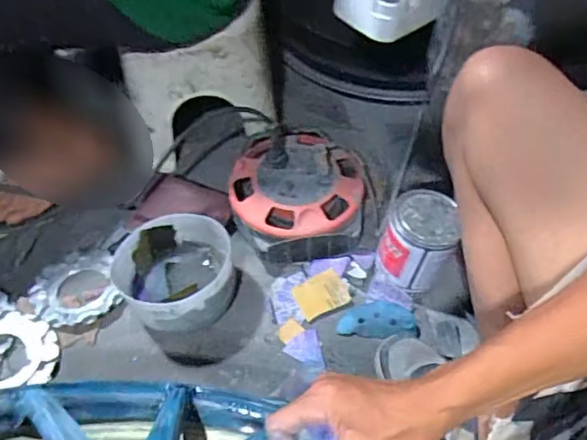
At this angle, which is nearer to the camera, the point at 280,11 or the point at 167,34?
the point at 167,34

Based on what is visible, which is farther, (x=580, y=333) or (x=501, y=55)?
(x=501, y=55)

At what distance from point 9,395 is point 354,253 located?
0.486m

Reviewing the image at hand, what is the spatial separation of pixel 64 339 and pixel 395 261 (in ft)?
1.558

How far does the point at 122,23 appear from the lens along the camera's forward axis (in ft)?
2.441

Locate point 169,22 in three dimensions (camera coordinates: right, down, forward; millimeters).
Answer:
(-157, -251, 759)

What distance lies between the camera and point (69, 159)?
890mm

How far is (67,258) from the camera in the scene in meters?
0.841

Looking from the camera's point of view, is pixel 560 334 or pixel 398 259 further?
pixel 398 259

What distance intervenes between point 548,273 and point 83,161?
72.6cm

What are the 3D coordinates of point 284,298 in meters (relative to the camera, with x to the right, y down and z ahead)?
(-0.011, 0.118, 0.788)

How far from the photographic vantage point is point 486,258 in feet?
1.685

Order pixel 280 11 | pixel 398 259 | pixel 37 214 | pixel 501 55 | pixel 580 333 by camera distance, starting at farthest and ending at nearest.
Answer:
pixel 280 11, pixel 37 214, pixel 398 259, pixel 501 55, pixel 580 333

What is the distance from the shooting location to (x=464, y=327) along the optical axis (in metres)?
0.769

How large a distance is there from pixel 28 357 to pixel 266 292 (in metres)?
0.332

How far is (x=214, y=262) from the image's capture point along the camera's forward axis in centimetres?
79.8

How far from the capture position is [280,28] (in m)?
0.990

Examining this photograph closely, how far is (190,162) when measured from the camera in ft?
3.153

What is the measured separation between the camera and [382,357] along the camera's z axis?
0.706 metres

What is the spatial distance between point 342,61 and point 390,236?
415 millimetres

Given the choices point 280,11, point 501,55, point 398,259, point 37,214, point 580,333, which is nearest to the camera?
point 580,333

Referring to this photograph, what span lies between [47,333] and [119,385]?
256mm

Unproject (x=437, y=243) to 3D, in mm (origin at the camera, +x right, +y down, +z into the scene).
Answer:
(191, 32, 703)
